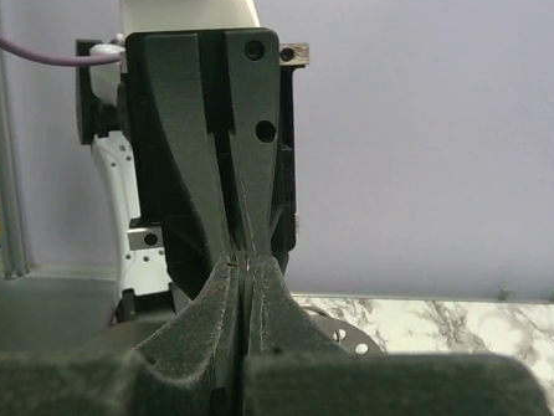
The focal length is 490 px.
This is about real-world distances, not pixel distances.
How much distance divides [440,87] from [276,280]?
2.277 feet

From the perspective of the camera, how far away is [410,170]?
30.94 inches

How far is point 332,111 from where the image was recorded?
737 mm

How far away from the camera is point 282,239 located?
0.221 metres

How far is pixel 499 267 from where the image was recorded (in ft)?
2.866

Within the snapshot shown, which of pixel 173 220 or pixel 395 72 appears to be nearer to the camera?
pixel 173 220

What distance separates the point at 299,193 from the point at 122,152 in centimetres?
32.6

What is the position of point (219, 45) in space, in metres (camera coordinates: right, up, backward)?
(-0.023, 0.064, -0.192)

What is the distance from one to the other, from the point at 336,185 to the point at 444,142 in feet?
0.602

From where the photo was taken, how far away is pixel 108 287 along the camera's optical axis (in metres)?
0.759

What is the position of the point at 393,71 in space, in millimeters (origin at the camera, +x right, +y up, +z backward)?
(172, 203, -721)

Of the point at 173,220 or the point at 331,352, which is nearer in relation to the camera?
the point at 331,352

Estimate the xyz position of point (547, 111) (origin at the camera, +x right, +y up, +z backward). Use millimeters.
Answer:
(426, 153, -764)

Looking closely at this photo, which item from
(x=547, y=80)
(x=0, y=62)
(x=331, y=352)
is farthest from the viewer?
(x=547, y=80)

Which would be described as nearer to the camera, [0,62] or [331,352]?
[331,352]

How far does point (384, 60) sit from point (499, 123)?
0.218 meters

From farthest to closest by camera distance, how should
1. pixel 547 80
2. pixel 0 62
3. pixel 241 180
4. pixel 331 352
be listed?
1. pixel 547 80
2. pixel 0 62
3. pixel 241 180
4. pixel 331 352

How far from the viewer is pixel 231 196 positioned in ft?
0.578

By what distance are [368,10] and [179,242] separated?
23.27 inches

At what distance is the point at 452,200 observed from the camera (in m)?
0.813

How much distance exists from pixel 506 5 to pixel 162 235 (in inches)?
27.14

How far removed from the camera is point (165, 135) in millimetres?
178

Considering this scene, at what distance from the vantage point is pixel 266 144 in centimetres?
18.2
